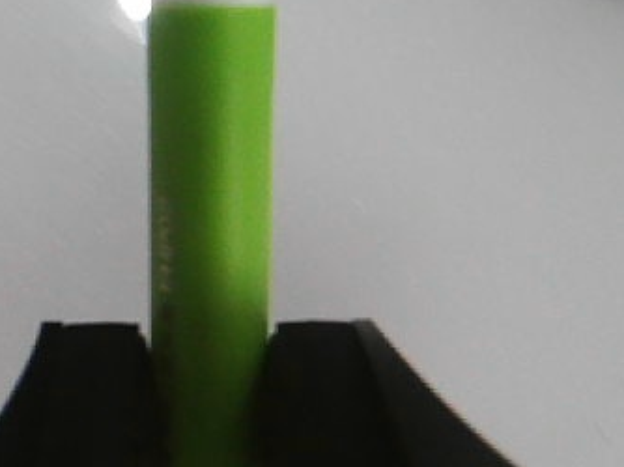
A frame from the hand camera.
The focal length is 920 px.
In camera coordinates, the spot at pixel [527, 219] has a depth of 30.1 centimeters.
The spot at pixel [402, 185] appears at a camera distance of 29.9 centimeters.
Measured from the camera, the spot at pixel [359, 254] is 29.2 centimeters away.
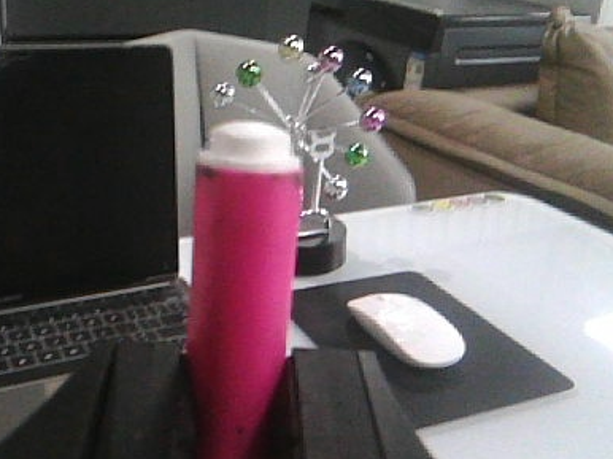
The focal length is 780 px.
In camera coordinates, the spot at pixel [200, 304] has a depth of 10.5 centimeters.
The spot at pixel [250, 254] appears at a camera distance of 10.1 centimeters.
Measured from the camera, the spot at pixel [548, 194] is 148.0 centimeters away.
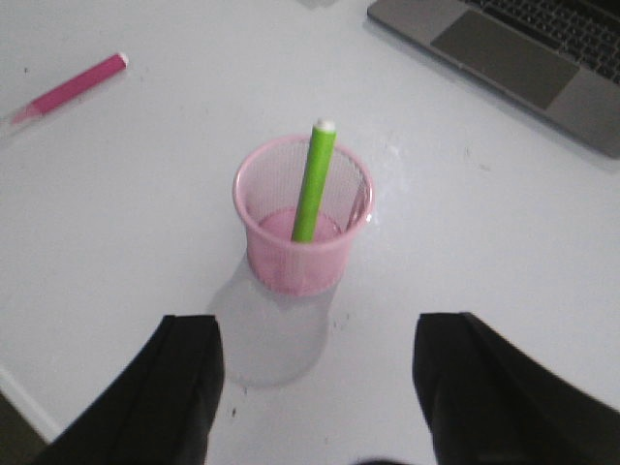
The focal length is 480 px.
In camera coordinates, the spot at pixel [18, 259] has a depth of 36.9 centimeters.
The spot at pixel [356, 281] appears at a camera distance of 37.8 centimeters.
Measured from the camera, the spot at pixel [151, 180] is 41.0 centimeters away.
